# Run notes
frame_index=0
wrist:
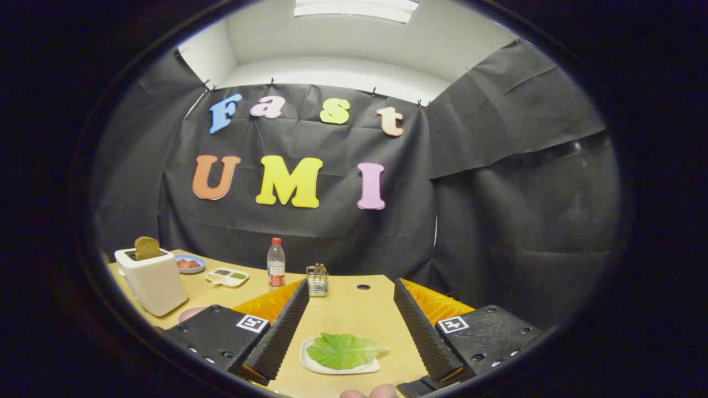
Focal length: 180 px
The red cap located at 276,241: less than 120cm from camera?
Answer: Yes.
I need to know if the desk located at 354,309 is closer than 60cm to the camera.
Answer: Yes.
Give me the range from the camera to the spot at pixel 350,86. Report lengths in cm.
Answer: 113cm.
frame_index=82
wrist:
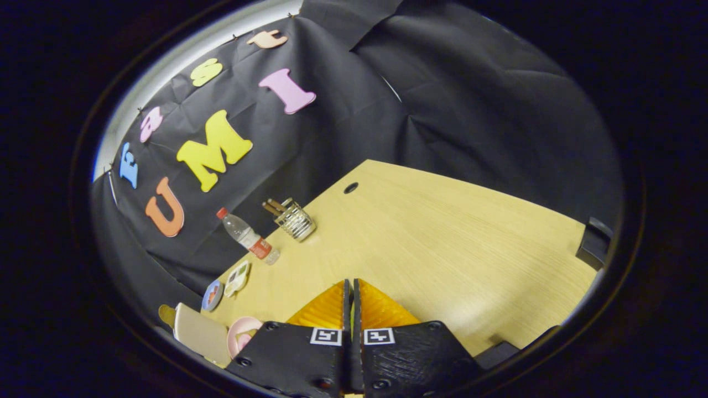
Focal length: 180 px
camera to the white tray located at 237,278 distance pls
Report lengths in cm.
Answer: 48cm.
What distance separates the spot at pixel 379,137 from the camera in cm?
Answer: 87cm.
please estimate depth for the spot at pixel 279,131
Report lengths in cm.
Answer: 71cm.
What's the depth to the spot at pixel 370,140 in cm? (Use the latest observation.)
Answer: 86cm.
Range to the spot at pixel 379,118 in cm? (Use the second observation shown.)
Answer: 82cm.
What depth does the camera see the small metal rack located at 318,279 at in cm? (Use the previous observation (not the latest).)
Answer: 55cm.
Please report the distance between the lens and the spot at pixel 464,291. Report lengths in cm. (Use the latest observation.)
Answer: 16cm.
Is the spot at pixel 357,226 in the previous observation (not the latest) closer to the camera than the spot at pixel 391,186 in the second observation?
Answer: No.
